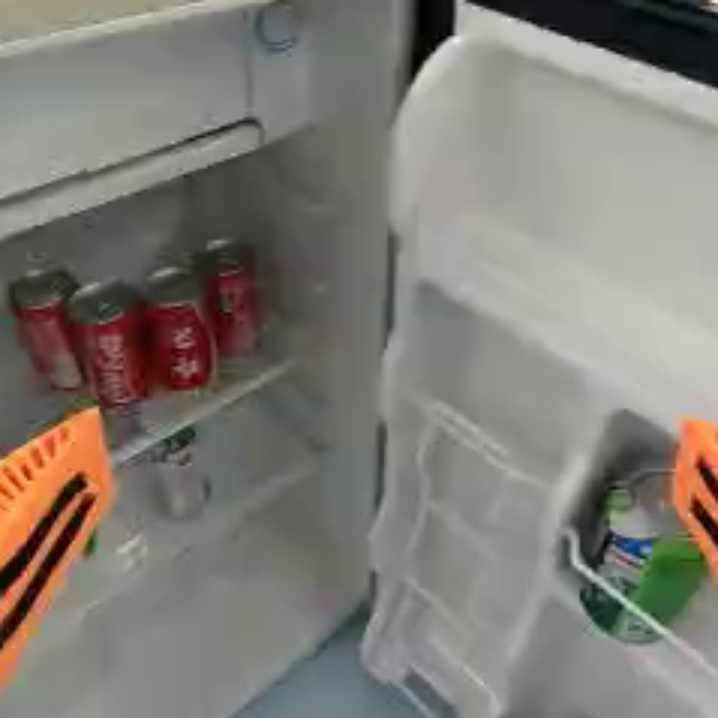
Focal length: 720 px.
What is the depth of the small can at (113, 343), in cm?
62.9
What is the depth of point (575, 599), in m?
0.50
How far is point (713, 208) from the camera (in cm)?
35.1
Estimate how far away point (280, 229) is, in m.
0.67
